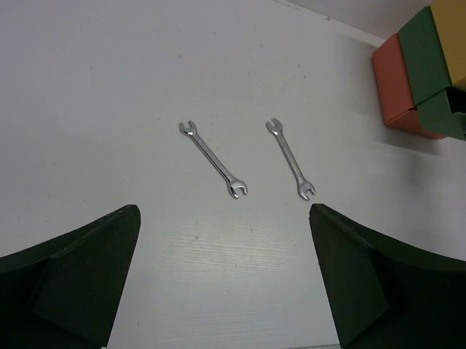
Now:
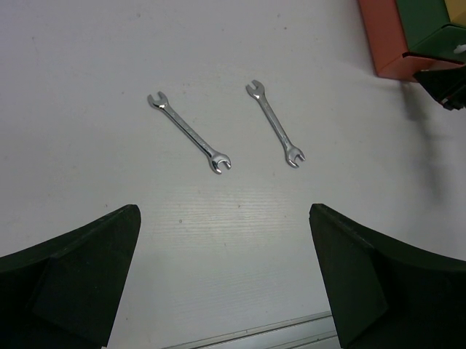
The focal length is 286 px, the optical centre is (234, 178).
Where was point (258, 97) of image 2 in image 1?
[276, 133]
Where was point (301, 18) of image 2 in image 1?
[318, 70]
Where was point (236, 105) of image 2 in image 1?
[256, 139]
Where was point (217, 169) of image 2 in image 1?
[234, 194]
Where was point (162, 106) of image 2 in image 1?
[190, 133]
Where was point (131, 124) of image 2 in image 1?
[162, 146]
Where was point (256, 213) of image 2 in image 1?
[267, 239]
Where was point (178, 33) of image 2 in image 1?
[211, 73]
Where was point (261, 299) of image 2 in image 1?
[265, 323]
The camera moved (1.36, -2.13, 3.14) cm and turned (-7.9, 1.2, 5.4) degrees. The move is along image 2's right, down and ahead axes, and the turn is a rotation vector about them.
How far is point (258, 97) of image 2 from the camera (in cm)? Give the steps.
In image 1: (276, 133)
Lens distortion: small
Without the rotation = (276, 133) rotated by (7.9, -1.2, -5.4) degrees = (265, 88)
Parallax in y = 88 − 97 = -9 px, too small to triangulate
Estimated depth ≈ 42.9 cm
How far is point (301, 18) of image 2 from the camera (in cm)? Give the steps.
In image 1: (318, 70)
Lens distortion: small
Without the rotation = (318, 70) rotated by (7.9, -1.2, -5.4) degrees = (304, 15)
Parallax in x = 304 − 301 = 3 px, too small to triangulate
Estimated depth ≈ 50.0 cm
